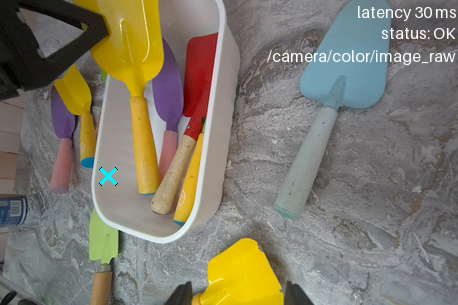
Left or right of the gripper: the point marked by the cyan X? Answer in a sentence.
To grasp the point marked by the cyan X, the jaws have to slide left.

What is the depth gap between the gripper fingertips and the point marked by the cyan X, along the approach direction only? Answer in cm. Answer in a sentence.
Along the tool axis, the point marked by the cyan X sits beyond the tool tip by 17.1 centimetres.

